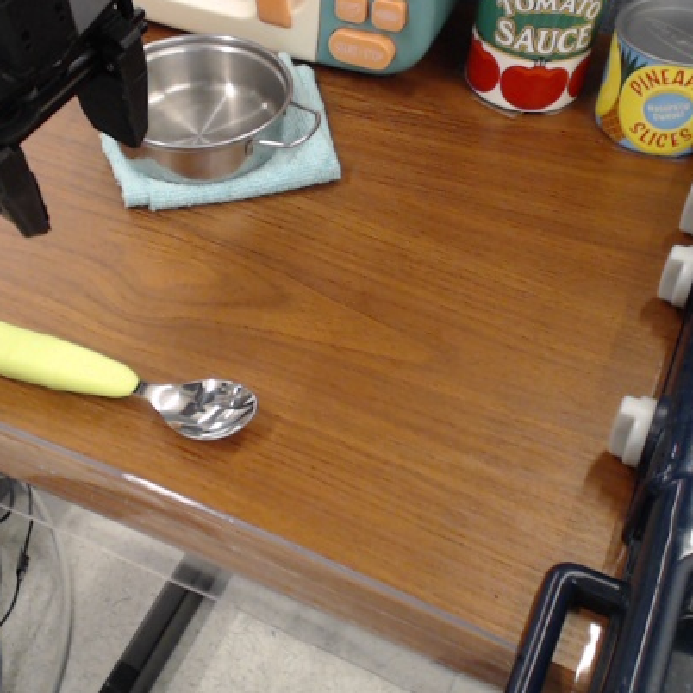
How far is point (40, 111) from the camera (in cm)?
36.6
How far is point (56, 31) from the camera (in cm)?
34.4
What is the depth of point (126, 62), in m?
0.38
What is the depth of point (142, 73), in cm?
39.1
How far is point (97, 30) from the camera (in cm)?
37.8
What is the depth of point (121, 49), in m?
0.38
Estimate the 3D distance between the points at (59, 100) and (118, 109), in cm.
3.3
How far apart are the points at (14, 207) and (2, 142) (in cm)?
2.6
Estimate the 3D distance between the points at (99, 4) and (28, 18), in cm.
4.0
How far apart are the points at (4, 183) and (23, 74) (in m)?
0.04
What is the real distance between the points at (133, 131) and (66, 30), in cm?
6.6
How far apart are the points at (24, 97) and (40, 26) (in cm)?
3.5
